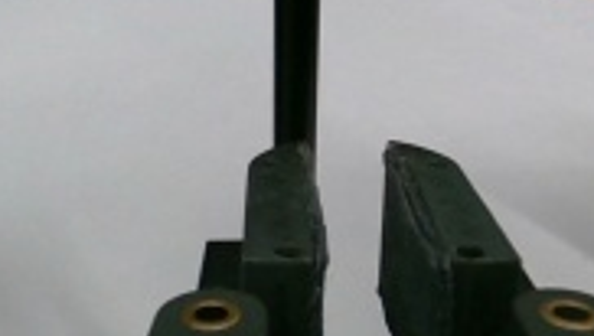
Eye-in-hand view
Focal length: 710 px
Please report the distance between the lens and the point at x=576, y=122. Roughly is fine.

32 centimeters

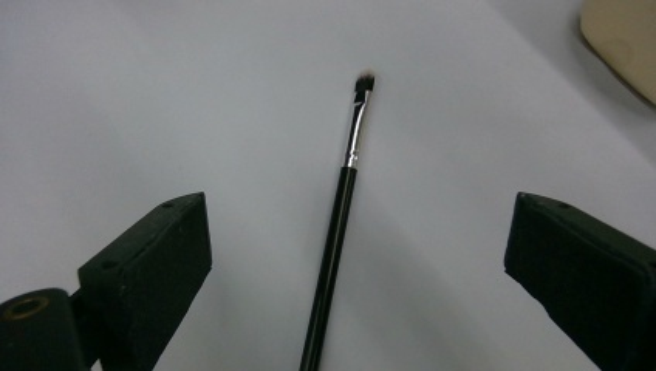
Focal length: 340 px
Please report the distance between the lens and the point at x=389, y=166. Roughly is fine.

16 centimeters

